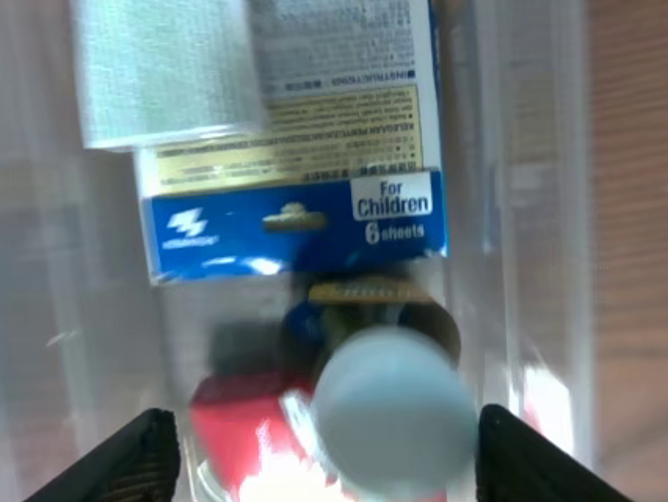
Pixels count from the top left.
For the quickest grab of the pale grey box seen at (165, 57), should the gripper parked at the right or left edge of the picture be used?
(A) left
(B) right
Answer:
A
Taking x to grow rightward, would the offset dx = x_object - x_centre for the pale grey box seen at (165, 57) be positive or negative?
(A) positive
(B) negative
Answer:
B
